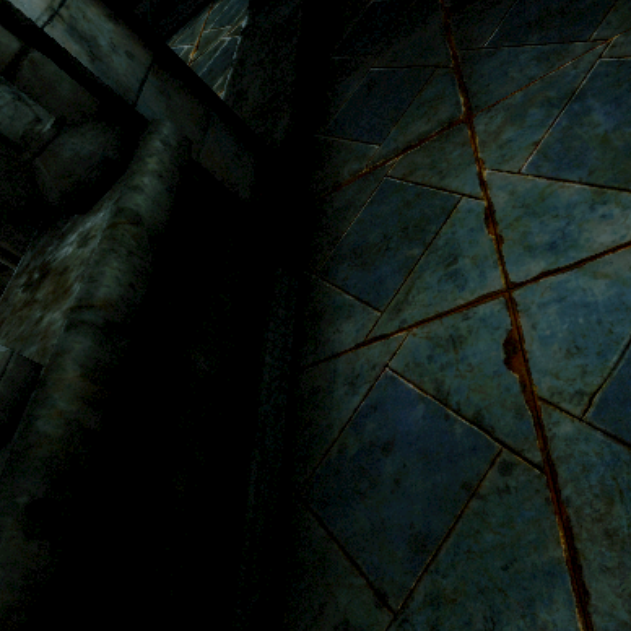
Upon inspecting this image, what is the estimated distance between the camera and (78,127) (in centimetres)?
181

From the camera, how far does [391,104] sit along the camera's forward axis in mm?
2578

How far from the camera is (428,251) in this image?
6.37 feet

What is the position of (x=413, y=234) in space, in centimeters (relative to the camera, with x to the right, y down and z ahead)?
(40, -33, 204)

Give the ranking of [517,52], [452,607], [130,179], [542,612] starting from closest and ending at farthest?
[542,612], [452,607], [130,179], [517,52]

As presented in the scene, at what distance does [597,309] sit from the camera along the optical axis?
1.40m

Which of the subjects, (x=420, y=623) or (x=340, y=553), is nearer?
(x=420, y=623)

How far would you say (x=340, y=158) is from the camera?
2.64m

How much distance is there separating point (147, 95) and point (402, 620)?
2076mm

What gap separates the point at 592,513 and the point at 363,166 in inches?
70.6

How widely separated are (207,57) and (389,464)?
536 cm

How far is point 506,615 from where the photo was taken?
3.97ft

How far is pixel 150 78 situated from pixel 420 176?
1.21m

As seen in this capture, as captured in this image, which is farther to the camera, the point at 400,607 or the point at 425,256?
the point at 425,256

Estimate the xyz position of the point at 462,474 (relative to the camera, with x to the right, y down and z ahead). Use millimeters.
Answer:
(416, 438, 1441)

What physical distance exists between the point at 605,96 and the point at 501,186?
0.47 meters

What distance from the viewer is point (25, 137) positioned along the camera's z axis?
174 centimetres

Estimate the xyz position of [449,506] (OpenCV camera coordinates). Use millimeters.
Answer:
(373, 518, 1423)

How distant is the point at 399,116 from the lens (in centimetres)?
248

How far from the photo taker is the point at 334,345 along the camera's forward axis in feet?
6.66

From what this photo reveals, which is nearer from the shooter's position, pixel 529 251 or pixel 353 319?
pixel 529 251

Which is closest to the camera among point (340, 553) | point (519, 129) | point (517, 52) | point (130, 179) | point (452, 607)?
point (452, 607)

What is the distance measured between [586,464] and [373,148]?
176 centimetres
